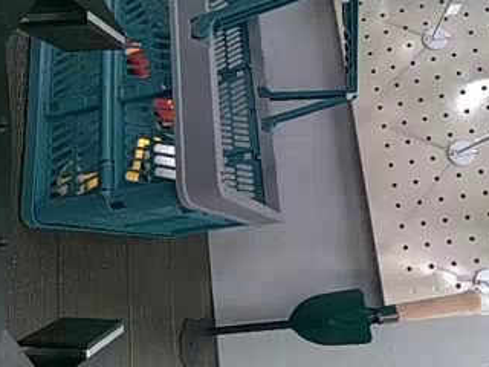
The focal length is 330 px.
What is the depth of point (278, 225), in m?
0.520
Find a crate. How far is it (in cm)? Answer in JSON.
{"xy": [148, 161], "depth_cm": 23.8}
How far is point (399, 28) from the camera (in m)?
0.497
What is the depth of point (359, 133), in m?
0.486
